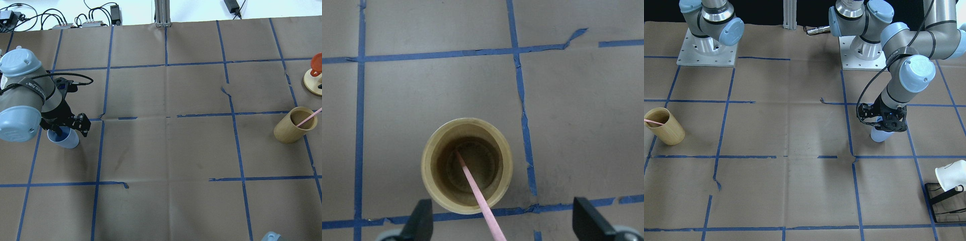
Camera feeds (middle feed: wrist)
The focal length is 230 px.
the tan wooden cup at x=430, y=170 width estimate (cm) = 8.1
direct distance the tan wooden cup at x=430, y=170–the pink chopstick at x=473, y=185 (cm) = 4.3
